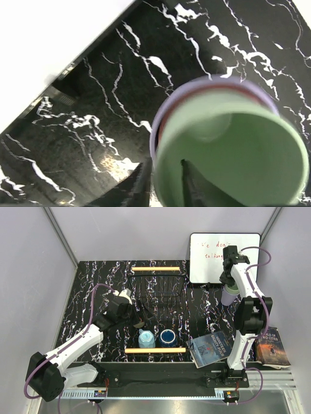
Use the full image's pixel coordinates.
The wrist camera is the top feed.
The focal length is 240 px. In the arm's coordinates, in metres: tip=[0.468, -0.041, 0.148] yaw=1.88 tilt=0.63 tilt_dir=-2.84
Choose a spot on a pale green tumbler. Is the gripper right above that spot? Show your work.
Pale green tumbler: at (239, 163)
Where the gripper would land: (166, 124)
Error right in the picture ≈ 0.061 m
Error up in the picture ≈ -0.016 m
Picture right, in the arm's axes = (cos(yaw), sin(yaw)) = (cos(1.88), sin(1.88)) = (-0.304, 0.953)
Picture up, in the arm's axes = (-sin(yaw), cos(yaw)) = (-0.953, -0.304)
Move = error right × picture right + error up × picture up = 0.061 × (-0.304, 0.953) + (-0.016) × (-0.953, -0.304) = (-0.003, 0.063) m
Goal = tip + move = (0.468, -0.041) + (-0.003, 0.063) = (0.465, 0.022) m
Length of the move = √((-0.003)² + 0.063²) = 0.063 m
Lined up (within 0.02 m)? 0.063 ≥ 0.02, so no
